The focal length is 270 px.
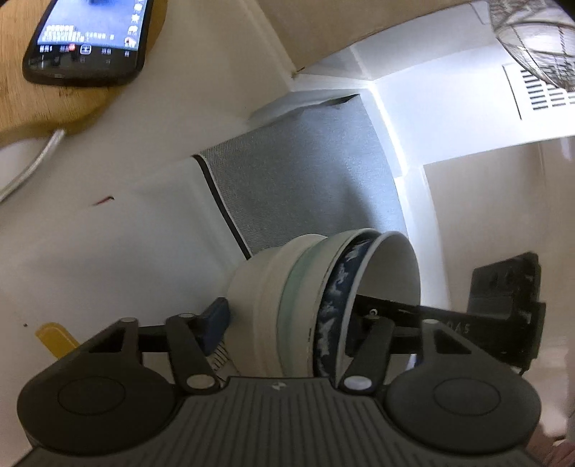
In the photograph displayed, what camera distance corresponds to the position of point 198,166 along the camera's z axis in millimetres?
180

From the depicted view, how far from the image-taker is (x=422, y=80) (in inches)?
12.91

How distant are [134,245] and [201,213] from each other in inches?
2.10

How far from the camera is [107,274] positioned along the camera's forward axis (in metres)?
0.128

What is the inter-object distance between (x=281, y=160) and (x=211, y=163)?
0.081 metres

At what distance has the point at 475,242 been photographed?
54.0cm

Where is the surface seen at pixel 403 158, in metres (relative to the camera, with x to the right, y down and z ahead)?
(0.214, -0.149, 0.429)

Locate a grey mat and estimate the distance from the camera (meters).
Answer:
(306, 180), 0.274 meters

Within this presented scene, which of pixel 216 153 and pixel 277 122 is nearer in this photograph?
pixel 216 153

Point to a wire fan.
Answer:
(532, 43)

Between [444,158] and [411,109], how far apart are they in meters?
0.103

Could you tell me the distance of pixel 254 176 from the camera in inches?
8.65

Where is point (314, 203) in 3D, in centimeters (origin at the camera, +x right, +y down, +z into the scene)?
(3.3, -4.0, 28.0)

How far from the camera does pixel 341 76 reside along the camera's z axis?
0.259 m

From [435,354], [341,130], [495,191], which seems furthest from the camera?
[495,191]

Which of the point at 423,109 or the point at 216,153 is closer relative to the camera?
the point at 216,153

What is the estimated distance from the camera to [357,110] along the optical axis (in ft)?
1.183

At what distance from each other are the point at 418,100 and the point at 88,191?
45.7 cm

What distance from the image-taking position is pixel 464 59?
255 mm
